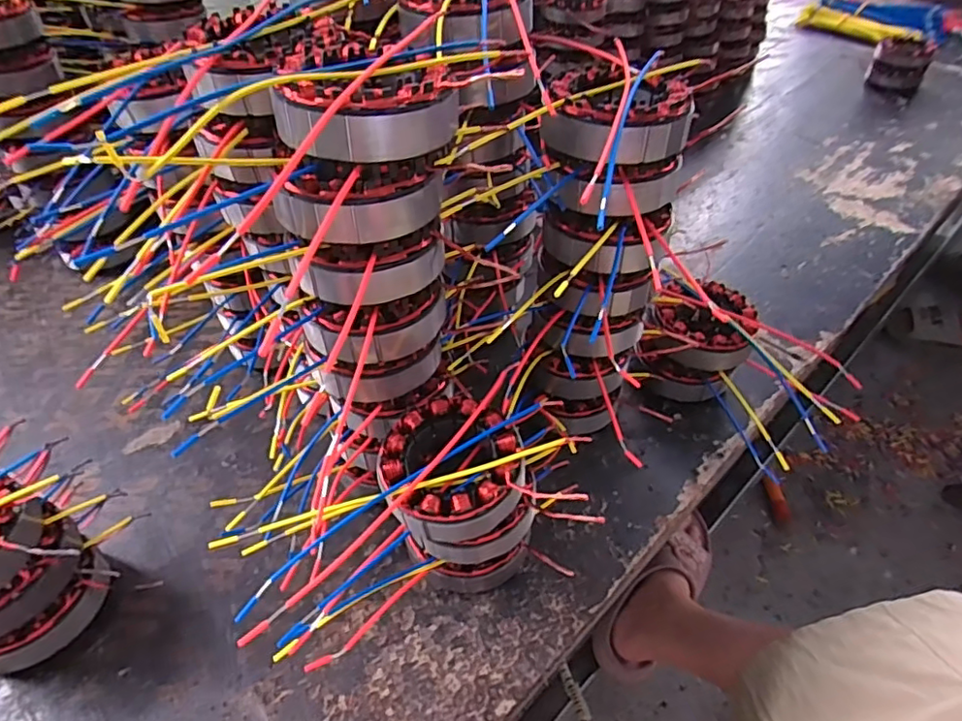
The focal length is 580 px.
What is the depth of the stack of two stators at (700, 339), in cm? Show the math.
Endpoints: (702, 280), (702, 402)
Real size ≈ 10.8 cm
Size in pixels = 402 − 280 = 122 px
Distance = focal length × real size / size in pixels = 580 × 10.8 / 122 = 51.3 cm
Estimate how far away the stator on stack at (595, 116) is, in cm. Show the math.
Endpoints: (542, 116), (687, 141)
Real size ≈ 8.7 cm
Size in pixels = √((687 − 542)² + (141 − 116)²) = 147 px
Distance = focal length × real size / size in pixels = 580 × 8.7 / 147 = 34.3 cm
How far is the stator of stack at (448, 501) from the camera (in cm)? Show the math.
Endpoints: (456, 395), (456, 545)
Real size ≈ 9.1 cm
Size in pixels = 545 − 395 = 150 px
Distance = focal length × real size / size in pixels = 580 × 9.1 / 150 = 35.2 cm
